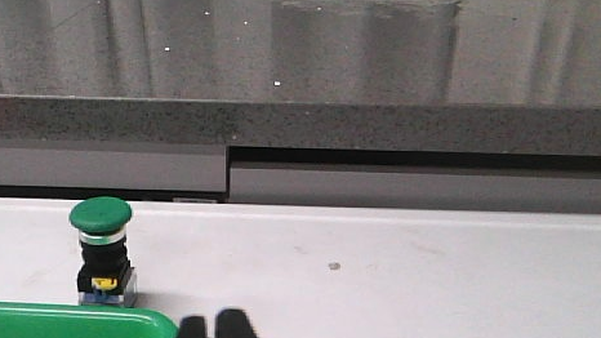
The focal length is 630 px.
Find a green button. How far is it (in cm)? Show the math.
Location: (103, 252)
Edge pixels: (100, 198), (100, 303)
Apparent size = 303 − 198 = 105 px
Physical size ≈ 6.6 cm
Depth = focal length × physical size ÷ apparent size = 630 × 6.6 ÷ 105 = 39.6 cm
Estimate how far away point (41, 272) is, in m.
0.47
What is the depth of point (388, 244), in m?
0.50
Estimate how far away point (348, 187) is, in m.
0.55
